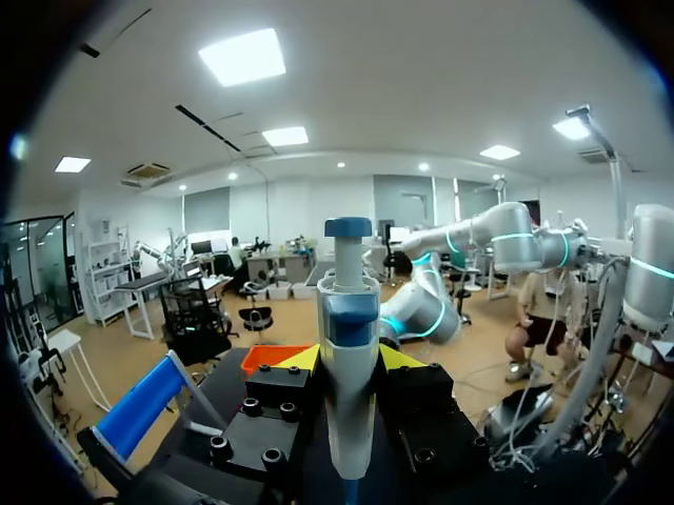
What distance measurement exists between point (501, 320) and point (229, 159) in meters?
5.074

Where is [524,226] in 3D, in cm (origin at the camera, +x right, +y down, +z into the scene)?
(44.9, -9.1, 42.6)

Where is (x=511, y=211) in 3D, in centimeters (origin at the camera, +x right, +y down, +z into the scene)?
(41.5, -12.8, 44.2)

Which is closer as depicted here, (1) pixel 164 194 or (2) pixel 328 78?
(2) pixel 328 78

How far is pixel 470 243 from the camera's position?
574mm

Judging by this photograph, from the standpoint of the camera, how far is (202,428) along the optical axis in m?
0.376

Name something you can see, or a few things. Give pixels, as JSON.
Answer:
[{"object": "pipette", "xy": [348, 369]}]

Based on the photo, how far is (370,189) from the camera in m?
5.324

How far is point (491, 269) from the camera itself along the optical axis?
10.641 feet

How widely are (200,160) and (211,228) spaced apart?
2583 mm

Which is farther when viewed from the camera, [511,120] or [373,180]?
[373,180]

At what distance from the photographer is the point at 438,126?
252.0 cm

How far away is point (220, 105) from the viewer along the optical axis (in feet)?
5.199

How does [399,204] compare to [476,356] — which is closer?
[476,356]

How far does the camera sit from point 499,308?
110.75 inches

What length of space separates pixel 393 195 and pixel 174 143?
16.061ft

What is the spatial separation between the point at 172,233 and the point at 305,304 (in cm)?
239.4

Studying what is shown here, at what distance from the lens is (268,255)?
13.858ft
